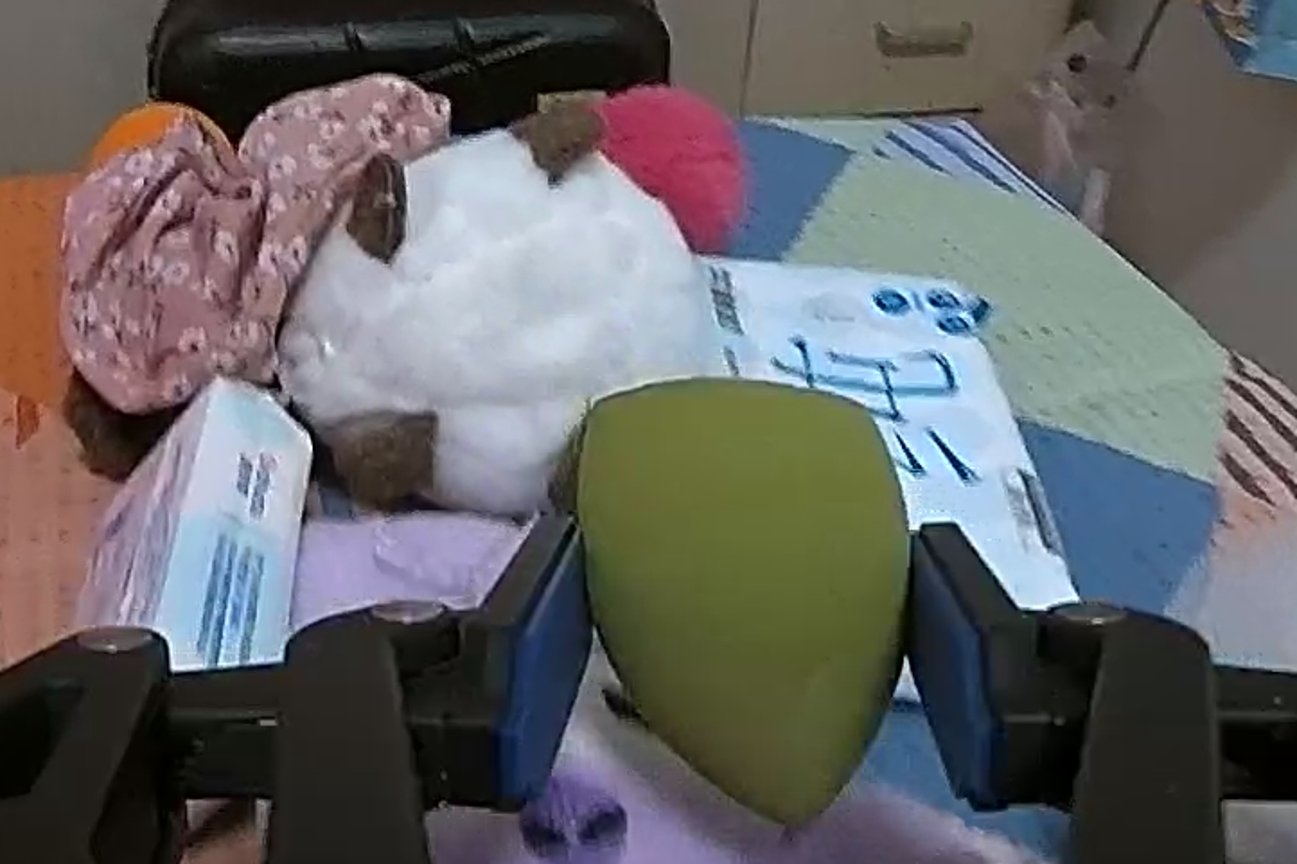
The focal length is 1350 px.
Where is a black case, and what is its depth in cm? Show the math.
Position in the image: (414, 18)
Opposite edges: (150, 44), (667, 28)
Size in pixels = sqrt((667 - 150)^2 + (44 - 28)^2) = 517 px
Actual size: about 34.3 cm
Depth = focal length * actual size / size in pixels = 1350 * 34.3 / 517 = 89.6 cm
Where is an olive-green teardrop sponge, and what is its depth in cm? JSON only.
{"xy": [744, 577], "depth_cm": 13.6}
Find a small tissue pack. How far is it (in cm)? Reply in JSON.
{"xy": [200, 523], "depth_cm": 18.7}
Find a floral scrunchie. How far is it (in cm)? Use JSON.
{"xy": [220, 246], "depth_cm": 22.7}
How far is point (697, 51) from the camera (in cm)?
115.2
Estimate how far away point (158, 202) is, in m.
0.243
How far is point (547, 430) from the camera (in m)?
0.230
